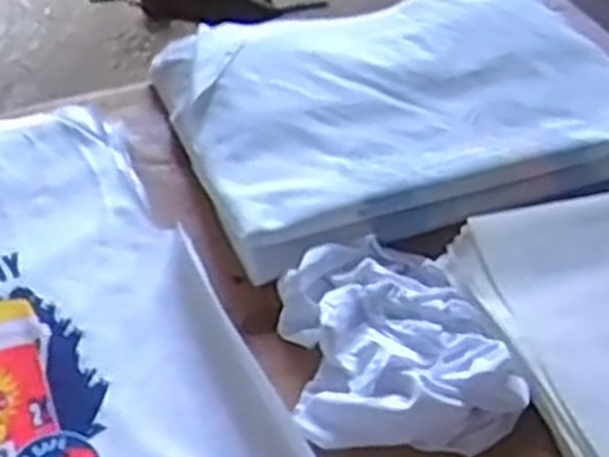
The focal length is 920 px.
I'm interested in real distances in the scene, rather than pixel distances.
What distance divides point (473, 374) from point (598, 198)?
11.36 inches

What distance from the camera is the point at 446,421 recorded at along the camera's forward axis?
0.775 meters

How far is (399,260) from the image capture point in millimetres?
912

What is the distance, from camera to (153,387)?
0.798m

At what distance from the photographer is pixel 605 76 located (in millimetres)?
1146

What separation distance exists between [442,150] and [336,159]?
0.388ft

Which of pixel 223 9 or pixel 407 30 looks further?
pixel 223 9

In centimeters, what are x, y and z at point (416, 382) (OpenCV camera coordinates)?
(9.4, 12.9, 77.9)

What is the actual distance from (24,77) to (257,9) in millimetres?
752

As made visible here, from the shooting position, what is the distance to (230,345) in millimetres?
824

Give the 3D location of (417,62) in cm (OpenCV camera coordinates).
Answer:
(13.3, -19.5, 108.0)

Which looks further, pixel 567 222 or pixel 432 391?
pixel 567 222

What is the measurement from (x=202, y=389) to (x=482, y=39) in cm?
57.9

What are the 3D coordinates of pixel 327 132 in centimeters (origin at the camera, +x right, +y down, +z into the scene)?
(2.5, -10.5, 100.2)

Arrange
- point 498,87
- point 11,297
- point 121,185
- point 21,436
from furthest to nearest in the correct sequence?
point 498,87
point 121,185
point 11,297
point 21,436

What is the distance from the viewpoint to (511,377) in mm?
804

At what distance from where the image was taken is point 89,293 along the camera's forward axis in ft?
2.852

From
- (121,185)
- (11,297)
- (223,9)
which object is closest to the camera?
(11,297)

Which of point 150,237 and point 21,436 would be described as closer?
point 21,436

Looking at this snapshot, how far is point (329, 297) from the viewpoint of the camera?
86.0 centimetres

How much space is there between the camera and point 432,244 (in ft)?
3.028

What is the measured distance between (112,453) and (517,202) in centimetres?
47.8

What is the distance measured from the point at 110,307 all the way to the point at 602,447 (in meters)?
0.449
